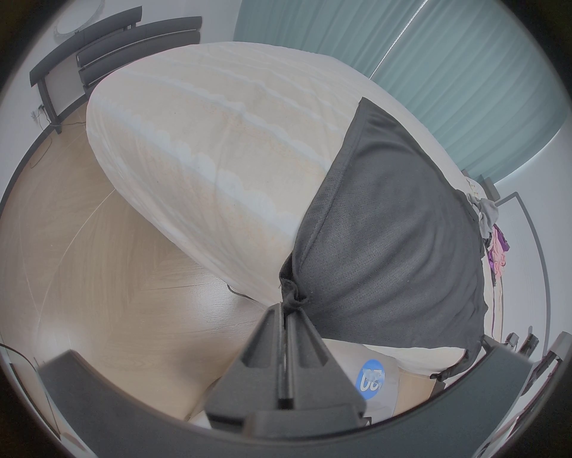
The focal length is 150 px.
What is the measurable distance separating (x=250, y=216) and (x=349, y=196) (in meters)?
0.094

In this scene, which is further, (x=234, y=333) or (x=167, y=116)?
(x=234, y=333)

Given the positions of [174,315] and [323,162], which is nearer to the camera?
[323,162]

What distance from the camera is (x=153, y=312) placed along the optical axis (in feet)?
1.137

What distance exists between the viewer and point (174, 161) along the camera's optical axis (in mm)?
108

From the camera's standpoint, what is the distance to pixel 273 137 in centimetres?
13.5

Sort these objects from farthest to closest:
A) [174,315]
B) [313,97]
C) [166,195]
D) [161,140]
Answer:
[174,315], [313,97], [166,195], [161,140]

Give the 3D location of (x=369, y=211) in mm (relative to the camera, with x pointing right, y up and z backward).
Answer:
(85, 18, -144)

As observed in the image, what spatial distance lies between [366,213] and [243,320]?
1.539 feet

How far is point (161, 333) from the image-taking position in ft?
1.093

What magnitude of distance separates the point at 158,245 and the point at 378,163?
611mm

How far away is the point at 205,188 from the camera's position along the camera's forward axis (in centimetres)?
11.0

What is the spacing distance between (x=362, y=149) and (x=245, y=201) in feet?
0.543

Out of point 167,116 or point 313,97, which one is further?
point 313,97

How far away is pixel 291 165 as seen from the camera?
0.128 meters

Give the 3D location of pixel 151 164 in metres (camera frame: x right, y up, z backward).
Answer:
(-0.130, 0.062, -0.114)

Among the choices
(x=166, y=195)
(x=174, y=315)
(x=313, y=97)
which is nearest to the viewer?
(x=166, y=195)

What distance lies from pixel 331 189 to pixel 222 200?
9.1 cm

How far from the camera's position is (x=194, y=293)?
41.5 cm

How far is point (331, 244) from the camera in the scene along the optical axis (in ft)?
0.405

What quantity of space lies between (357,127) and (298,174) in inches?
6.31

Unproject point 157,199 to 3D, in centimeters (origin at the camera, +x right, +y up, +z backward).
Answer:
(-15.5, 3.6, -15.3)

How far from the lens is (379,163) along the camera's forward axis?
0.574ft
